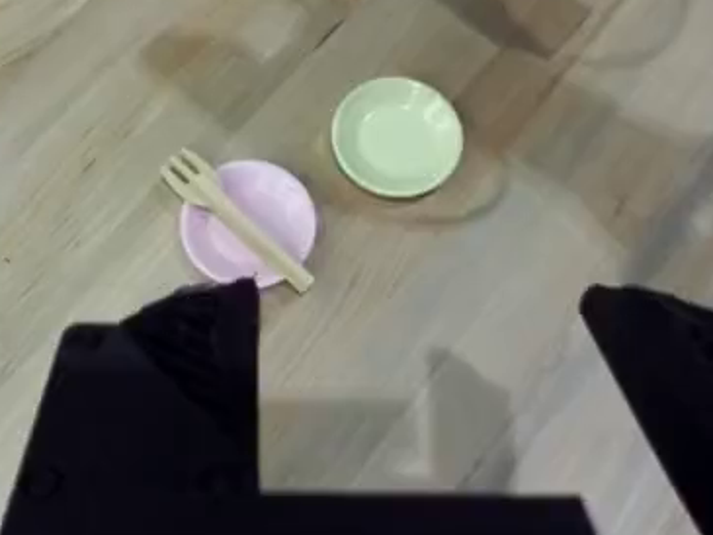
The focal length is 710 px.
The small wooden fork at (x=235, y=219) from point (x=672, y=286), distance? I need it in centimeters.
Just about 25.9 cm.
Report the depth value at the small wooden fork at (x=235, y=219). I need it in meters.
Estimated at 0.405 m.
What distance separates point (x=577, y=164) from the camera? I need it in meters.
It's about 0.460 m away.
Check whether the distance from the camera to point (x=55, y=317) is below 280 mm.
No.
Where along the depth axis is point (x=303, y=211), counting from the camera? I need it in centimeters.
41.8 cm or so.
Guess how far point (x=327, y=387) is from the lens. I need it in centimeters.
It's about 40.1 cm away.
